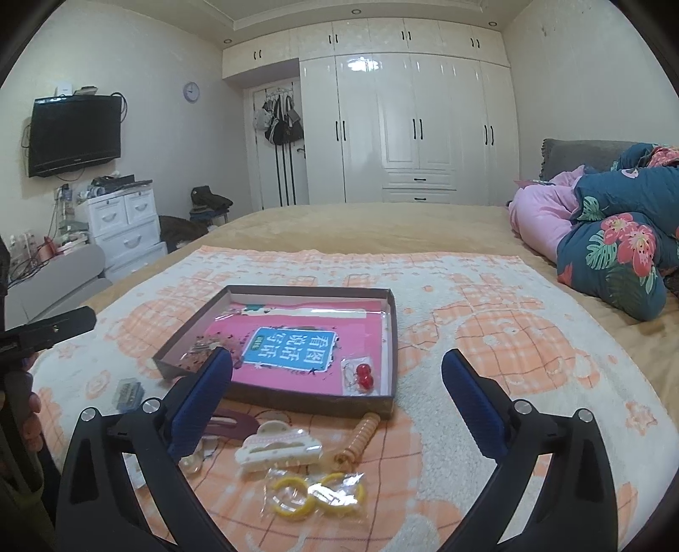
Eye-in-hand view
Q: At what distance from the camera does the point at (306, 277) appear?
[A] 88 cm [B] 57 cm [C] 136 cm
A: B
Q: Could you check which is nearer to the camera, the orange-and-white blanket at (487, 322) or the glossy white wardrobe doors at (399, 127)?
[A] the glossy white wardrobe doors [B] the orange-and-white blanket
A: B
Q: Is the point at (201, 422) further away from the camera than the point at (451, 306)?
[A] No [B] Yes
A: A
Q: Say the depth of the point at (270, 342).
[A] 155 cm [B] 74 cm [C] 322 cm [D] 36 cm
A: D
